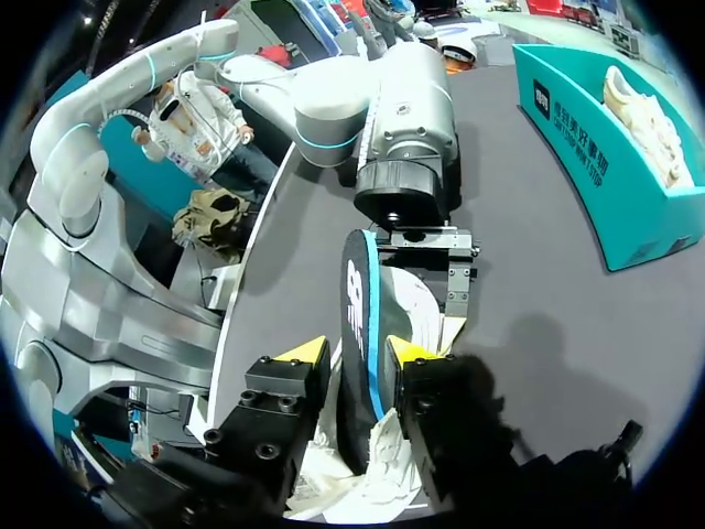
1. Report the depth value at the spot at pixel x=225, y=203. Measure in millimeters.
1932 millimetres.
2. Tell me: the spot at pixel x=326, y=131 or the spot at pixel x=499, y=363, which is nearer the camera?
The spot at pixel x=499, y=363.
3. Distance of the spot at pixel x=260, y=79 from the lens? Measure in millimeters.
290 millimetres.
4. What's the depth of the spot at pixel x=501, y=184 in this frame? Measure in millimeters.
272 millimetres.
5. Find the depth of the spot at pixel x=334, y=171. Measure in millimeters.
476 millimetres.
